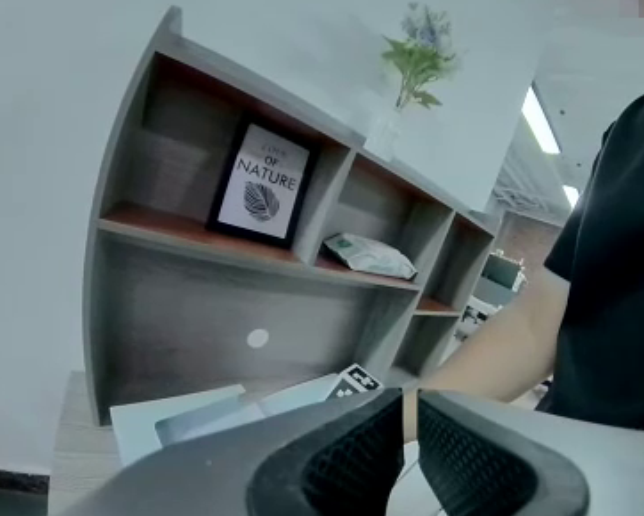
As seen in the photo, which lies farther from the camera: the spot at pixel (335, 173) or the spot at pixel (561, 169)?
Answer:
The spot at pixel (561, 169)
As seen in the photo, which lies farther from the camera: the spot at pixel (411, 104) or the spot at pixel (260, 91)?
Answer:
The spot at pixel (411, 104)
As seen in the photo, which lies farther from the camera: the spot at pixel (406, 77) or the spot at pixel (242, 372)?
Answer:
The spot at pixel (242, 372)
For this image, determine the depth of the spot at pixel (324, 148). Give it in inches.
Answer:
Around 19.6 in
